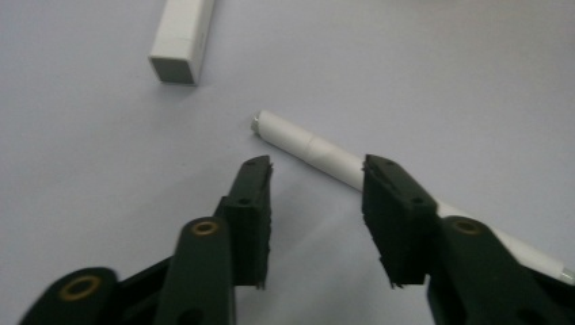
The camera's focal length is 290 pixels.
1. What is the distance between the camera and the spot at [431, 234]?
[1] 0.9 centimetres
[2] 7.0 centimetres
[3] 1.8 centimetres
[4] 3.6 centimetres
[2] 7.0 centimetres
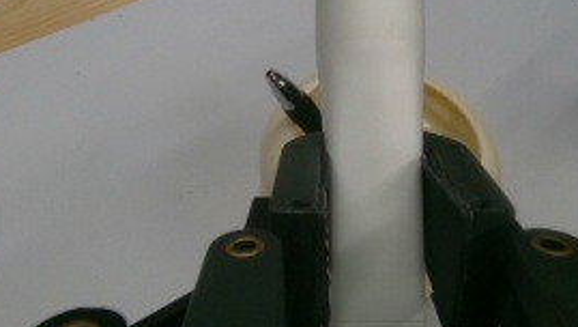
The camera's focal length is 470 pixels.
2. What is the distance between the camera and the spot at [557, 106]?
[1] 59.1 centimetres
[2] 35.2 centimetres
[2] 35.2 centimetres
